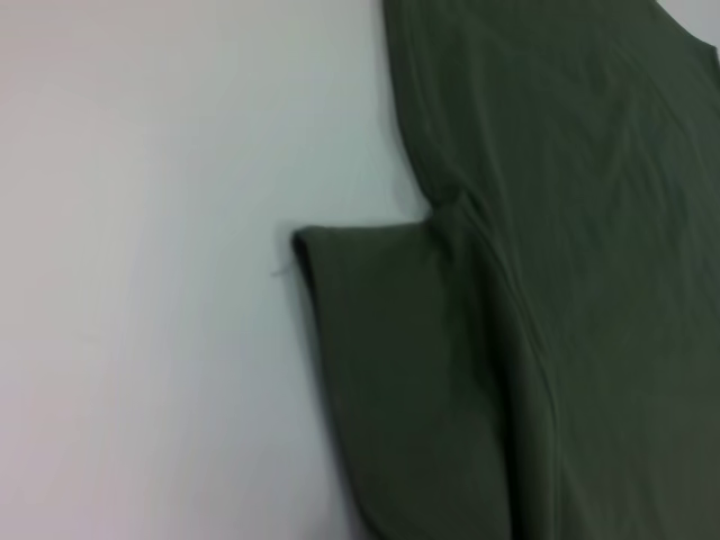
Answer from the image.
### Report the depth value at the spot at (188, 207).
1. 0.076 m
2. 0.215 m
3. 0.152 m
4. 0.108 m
2. 0.215 m

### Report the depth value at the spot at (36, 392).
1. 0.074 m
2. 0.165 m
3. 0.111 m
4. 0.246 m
2. 0.165 m

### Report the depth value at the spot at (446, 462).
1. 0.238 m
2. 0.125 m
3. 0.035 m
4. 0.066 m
1. 0.238 m

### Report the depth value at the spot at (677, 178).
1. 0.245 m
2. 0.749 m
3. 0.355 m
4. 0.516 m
4. 0.516 m

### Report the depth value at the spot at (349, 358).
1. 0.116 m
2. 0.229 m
2. 0.229 m

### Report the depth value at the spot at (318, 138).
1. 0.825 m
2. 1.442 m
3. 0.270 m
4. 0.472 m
3. 0.270 m

